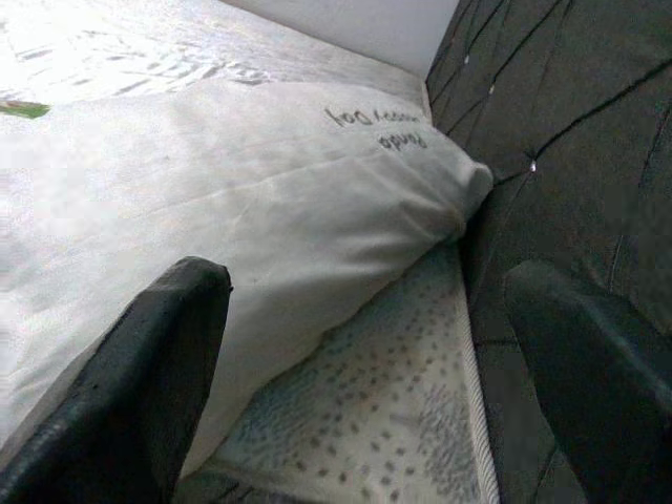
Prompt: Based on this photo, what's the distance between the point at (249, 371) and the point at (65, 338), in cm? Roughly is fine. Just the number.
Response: 9

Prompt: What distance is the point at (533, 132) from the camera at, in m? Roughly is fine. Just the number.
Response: 0.49

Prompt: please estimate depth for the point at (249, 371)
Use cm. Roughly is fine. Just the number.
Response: 24

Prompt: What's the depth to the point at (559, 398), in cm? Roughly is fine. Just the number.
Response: 8

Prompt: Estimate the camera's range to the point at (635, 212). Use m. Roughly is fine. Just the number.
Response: 0.30

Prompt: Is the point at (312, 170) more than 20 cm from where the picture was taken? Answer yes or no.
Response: Yes.

